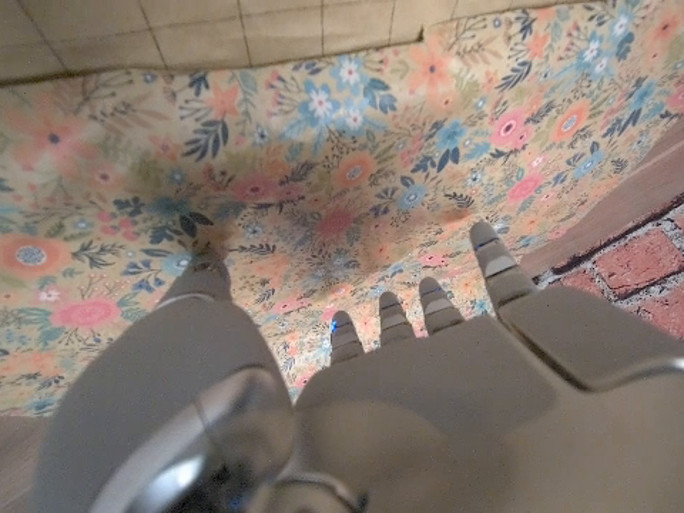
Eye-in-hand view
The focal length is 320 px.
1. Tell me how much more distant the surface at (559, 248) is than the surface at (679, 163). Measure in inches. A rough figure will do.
3 in
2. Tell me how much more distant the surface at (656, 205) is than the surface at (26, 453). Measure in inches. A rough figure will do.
5 in
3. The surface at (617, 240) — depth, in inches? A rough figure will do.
17 in
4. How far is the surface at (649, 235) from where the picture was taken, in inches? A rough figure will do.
16 in
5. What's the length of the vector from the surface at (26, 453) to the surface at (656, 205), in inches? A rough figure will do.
29 in
